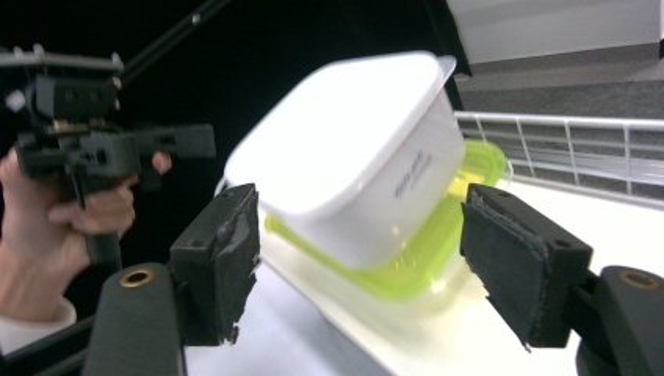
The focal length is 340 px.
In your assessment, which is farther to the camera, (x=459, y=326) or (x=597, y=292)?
(x=459, y=326)

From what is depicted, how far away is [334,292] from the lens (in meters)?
0.247

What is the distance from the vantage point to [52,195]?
0.253 metres

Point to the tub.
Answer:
(368,165)

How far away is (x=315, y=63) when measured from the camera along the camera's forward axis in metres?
1.373

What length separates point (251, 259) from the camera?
89mm

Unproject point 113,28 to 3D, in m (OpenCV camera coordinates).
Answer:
(-0.617, -0.455, 0.958)

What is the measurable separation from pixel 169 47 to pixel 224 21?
202mm

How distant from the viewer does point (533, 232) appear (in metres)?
0.071

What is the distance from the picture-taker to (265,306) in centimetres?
56.9

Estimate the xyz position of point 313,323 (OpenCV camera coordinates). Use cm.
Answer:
(-2.4, 19.6, 49.3)

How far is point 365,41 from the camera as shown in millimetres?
1433

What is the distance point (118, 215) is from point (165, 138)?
3.11 inches

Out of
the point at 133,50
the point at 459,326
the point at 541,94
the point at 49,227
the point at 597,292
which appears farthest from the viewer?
the point at 541,94

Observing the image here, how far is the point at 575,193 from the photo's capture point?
0.694ft

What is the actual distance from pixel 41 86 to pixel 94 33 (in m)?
0.903

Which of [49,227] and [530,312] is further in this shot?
[49,227]

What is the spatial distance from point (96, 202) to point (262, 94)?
42.41 inches
